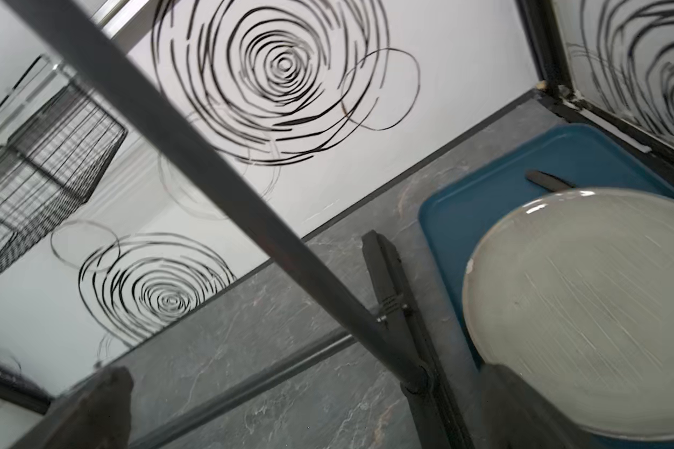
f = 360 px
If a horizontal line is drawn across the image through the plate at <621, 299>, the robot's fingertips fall below it.
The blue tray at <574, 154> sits 41.3 centimetres from the camera.
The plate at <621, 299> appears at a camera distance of 29.7 centimetres.
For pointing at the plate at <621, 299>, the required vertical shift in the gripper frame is down.
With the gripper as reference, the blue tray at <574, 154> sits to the right.
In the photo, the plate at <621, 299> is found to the right of the gripper.
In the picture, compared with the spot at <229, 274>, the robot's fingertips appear lower.
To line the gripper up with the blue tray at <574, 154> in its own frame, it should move 30.3 centimetres right and 7.3 centimetres down.
